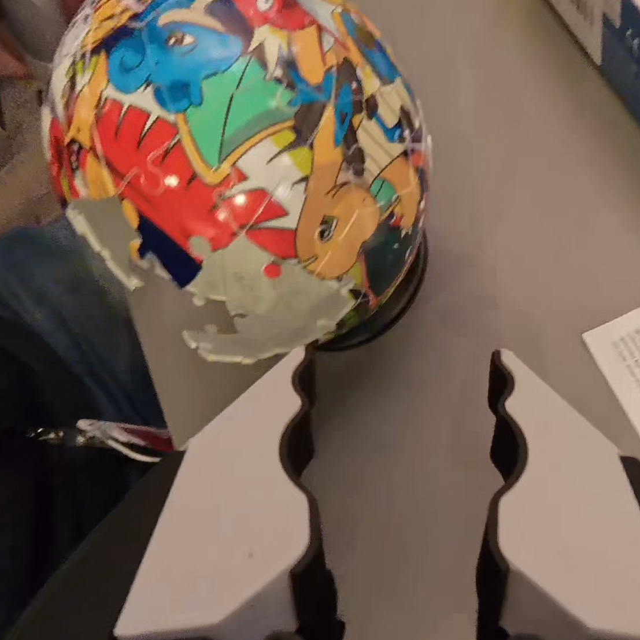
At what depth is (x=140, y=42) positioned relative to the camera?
136mm

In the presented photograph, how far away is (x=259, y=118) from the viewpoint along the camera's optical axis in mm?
131

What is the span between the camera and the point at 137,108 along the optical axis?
13.4 cm

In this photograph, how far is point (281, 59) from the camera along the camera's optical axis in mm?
133

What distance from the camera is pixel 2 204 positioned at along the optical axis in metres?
2.023

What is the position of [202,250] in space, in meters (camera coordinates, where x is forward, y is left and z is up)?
(0.139, 0.029, 0.017)

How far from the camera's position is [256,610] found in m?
0.061

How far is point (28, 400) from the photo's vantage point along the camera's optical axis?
0.329 m

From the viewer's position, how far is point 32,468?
29.5cm

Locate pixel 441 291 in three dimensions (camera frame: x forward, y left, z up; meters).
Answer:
(0.216, -0.060, 0.011)

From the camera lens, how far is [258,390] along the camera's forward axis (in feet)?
0.369
